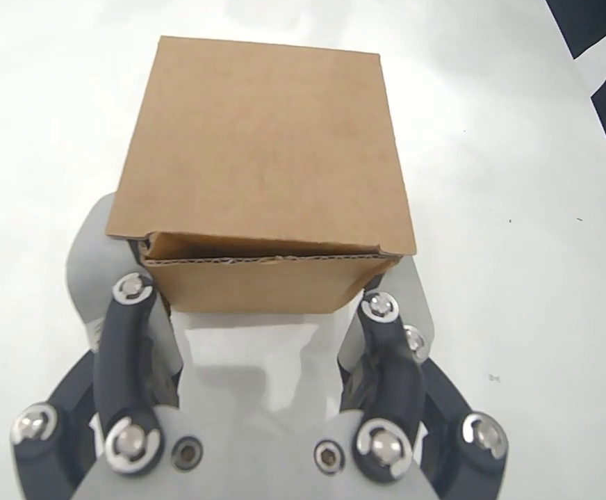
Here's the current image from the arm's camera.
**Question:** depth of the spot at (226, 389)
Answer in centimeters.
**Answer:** About 14.9 centimeters.

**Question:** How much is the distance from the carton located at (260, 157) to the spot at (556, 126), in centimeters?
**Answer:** About 26.5 centimeters.

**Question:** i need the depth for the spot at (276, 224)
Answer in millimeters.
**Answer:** About 90 millimeters.

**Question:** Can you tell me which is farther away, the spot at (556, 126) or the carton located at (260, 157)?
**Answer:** The spot at (556, 126).

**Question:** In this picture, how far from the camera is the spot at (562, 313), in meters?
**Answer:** About 0.198 meters.

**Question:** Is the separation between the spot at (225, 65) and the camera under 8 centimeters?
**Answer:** No.

